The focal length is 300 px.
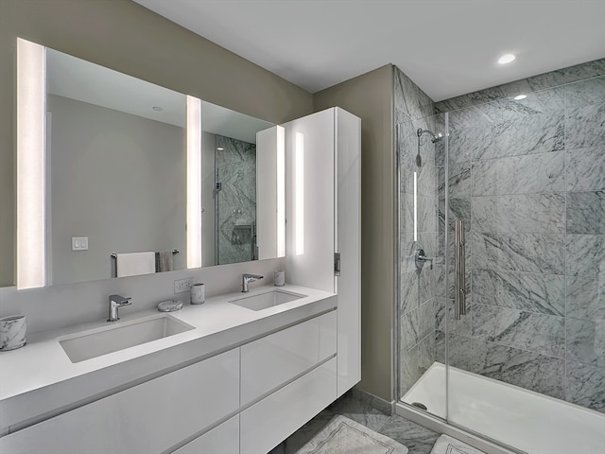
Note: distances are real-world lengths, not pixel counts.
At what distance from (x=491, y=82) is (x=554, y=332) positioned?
2.01m

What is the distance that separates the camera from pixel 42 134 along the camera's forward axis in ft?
4.13

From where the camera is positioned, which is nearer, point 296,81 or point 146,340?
point 146,340

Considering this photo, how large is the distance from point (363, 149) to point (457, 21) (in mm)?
937

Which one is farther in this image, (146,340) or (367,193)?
(367,193)

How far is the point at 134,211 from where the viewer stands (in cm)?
153

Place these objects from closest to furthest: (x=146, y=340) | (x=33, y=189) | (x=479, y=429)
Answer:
(x=33, y=189) < (x=146, y=340) < (x=479, y=429)

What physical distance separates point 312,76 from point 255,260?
1519 mm

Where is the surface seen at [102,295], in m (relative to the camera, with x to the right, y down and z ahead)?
(-0.98, 0.34, 1.44)

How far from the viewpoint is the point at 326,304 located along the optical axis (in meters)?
1.92

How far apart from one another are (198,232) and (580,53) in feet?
9.27

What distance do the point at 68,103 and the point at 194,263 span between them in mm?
975

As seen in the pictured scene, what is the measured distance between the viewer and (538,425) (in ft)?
6.47

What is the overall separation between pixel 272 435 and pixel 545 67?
3.09 meters

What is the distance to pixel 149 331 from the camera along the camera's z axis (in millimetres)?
1482

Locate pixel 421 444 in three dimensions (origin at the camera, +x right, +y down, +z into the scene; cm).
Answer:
(74, 135, 183)

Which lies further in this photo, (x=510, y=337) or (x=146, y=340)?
(x=510, y=337)

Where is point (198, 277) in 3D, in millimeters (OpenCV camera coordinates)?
(-648, 314, 1830)

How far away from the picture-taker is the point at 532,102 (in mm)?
2051

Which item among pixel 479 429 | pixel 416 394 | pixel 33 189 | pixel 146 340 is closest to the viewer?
pixel 33 189

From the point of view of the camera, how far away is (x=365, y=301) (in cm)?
228

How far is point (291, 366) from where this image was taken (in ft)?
5.43

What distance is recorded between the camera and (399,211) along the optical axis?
7.21 feet
